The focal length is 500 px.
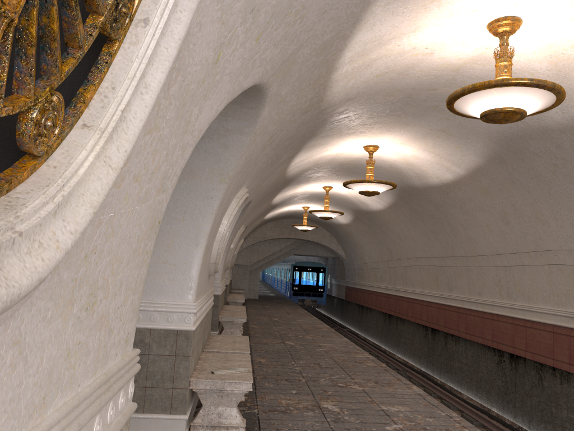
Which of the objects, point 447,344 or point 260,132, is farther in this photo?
point 447,344

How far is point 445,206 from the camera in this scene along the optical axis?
1088cm

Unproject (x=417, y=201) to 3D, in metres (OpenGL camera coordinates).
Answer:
(3.14, 0.33, -11.97)

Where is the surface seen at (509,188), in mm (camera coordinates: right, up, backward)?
(3715, 453, -8288)

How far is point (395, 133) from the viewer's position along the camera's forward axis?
8.45m

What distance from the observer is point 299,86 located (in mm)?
4355

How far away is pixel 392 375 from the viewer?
26.4 feet

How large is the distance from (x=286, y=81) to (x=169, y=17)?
2789 millimetres

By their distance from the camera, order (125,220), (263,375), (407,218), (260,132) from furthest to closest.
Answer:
(407,218)
(263,375)
(260,132)
(125,220)

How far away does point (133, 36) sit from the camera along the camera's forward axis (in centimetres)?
102

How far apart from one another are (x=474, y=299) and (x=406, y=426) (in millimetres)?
6223

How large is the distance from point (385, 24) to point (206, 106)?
257cm

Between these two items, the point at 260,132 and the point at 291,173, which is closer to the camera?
the point at 260,132

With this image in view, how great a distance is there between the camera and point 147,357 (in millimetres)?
4689

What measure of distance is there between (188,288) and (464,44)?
146 inches

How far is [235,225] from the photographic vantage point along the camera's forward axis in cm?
1048

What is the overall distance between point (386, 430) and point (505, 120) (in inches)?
130

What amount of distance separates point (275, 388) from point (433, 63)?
457 cm

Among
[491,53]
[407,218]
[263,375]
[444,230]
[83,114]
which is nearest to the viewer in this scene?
[83,114]

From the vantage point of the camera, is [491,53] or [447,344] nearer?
[491,53]

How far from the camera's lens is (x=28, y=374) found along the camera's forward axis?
3.33 ft

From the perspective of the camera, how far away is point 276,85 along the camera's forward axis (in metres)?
3.62

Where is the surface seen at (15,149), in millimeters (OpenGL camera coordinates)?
(-507, 123, -927)
